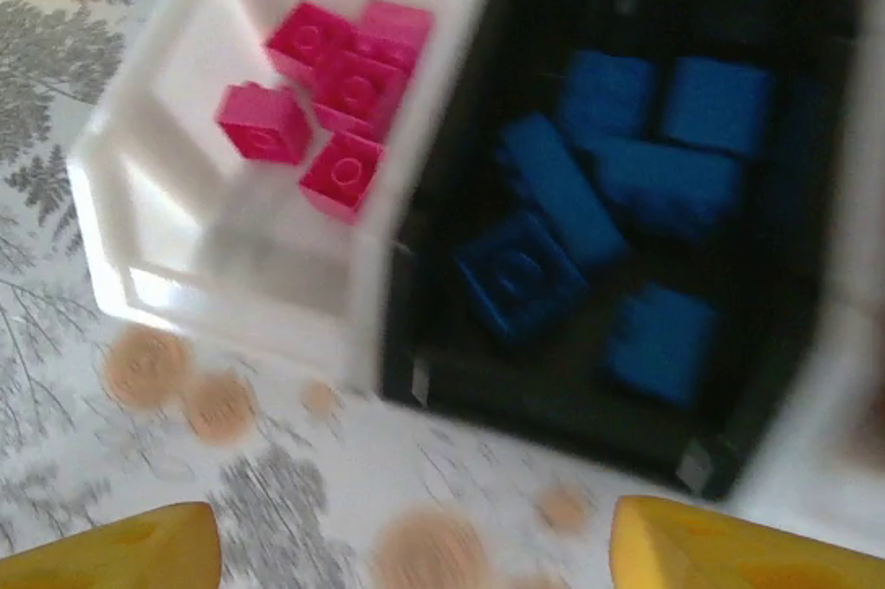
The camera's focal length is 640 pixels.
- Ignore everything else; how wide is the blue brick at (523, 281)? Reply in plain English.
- The estimated width of the blue brick at (523, 281) is 3.6 cm.
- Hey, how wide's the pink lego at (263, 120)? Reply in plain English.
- The pink lego at (263, 120) measures 4.2 cm across.
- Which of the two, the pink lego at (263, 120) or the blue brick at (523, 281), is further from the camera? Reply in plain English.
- Of the pink lego at (263, 120) and the blue brick at (523, 281), the one sitting further away is the pink lego.
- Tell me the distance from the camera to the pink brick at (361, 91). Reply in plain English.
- The pink brick at (361, 91) lies at roughly 28.0 cm from the camera.
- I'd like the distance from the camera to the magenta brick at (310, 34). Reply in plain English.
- By my estimate, the magenta brick at (310, 34) is 29.5 cm from the camera.
